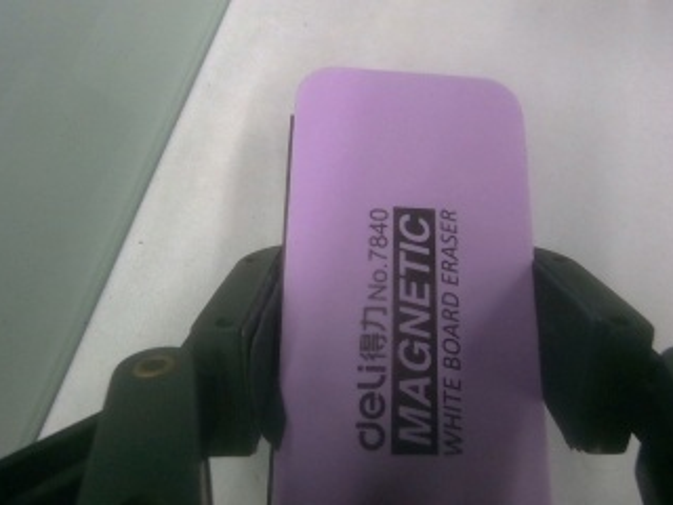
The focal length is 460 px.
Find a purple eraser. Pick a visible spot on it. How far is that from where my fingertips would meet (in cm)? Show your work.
Where the fingertips would meet: pixel (396, 283), depth: about 11.4 cm
Purple eraser: pixel (411, 373), depth: about 7.4 cm
Ahead = object depth - fingertip depth = 7.4 - 11.4 = -4.0 cm
Right of the fingertips: about -0.1 cm
Down from the fingertips: about 1.2 cm
Total distance = sqrt(ahead^2 + right^2 + down^2) = sqrt((-4.0)^2 + (-0.1)^2 + 1.2^2) = 4.2 cm
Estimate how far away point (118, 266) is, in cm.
11.3
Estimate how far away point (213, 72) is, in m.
0.128
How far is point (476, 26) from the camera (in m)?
0.139
